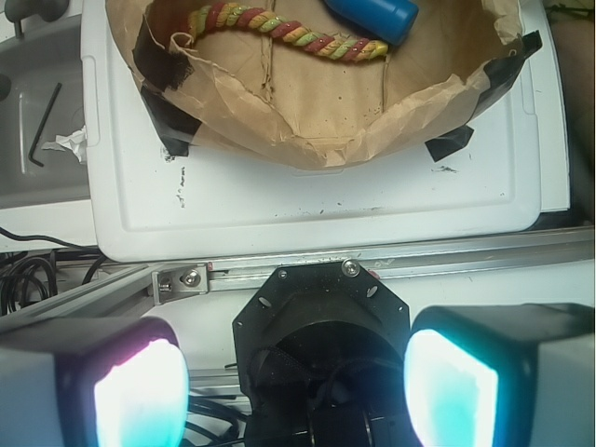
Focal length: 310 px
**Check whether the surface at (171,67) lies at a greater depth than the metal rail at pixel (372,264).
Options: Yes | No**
No

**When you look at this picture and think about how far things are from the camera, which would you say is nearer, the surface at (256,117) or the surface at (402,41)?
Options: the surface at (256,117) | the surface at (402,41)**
the surface at (256,117)

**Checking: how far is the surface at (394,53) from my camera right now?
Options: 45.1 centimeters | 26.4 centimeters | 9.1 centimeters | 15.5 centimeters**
26.4 centimeters

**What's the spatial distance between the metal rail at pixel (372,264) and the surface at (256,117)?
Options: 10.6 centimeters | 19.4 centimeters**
19.4 centimeters

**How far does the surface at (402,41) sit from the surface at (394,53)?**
1.2 centimeters

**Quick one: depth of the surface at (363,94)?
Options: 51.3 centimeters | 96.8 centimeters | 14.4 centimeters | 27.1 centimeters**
27.1 centimeters

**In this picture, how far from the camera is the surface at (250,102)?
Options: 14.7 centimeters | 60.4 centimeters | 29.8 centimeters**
14.7 centimeters

